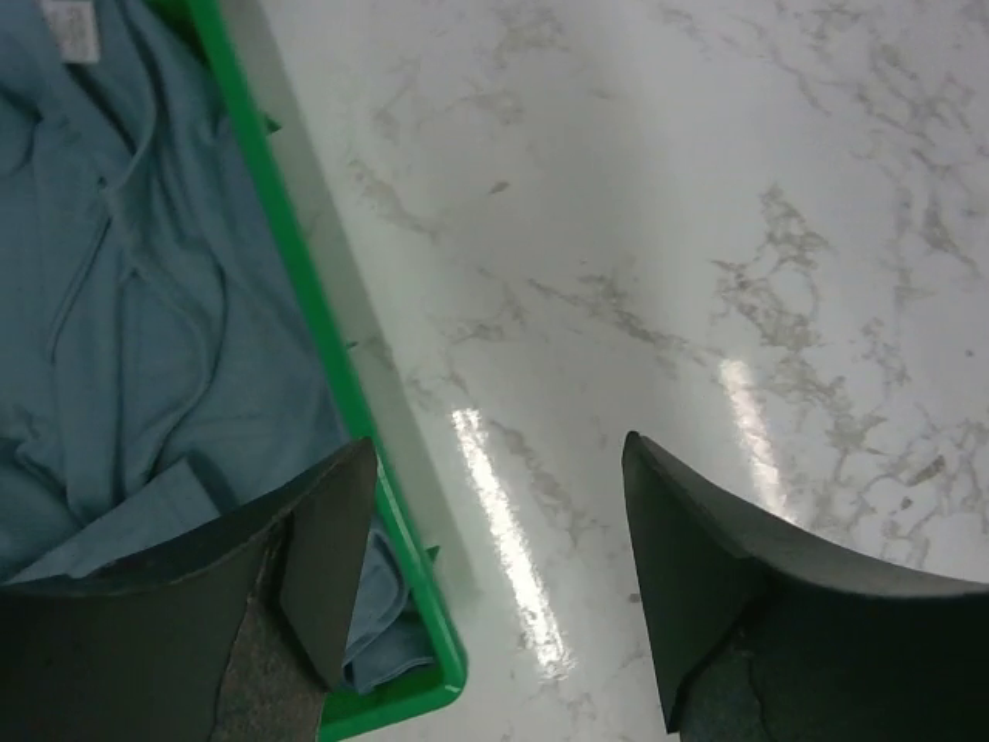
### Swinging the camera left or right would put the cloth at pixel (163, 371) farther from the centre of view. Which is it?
Right

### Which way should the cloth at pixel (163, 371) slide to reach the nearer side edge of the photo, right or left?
Left

